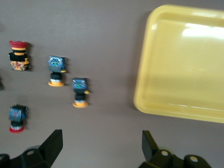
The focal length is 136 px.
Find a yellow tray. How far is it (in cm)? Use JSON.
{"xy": [181, 63], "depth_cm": 35.4}
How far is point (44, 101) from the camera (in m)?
0.406
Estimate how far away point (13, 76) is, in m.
0.390
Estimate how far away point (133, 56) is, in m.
0.357
